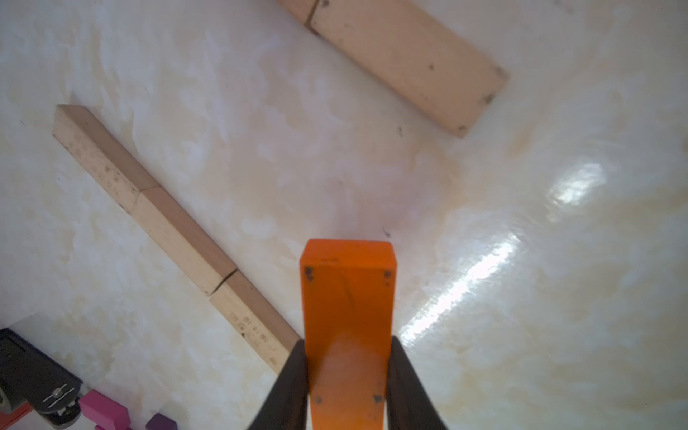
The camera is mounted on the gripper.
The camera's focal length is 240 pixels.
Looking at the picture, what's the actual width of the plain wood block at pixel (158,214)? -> 0.028 meters
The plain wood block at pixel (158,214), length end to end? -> About 0.075 meters, I think.
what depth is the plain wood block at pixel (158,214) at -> I'd estimate 0.157 meters.
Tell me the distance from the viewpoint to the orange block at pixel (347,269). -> The orange block at pixel (347,269) sits about 0.073 meters away.
